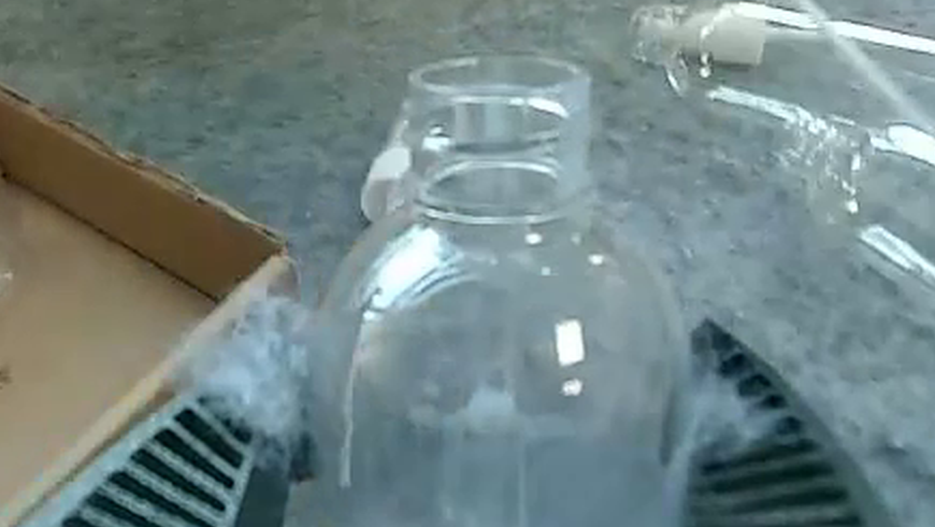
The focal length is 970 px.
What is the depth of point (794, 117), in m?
0.330
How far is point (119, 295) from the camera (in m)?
0.296
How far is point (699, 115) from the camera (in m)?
0.335
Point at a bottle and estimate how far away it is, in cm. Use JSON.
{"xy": [504, 347], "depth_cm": 10.3}
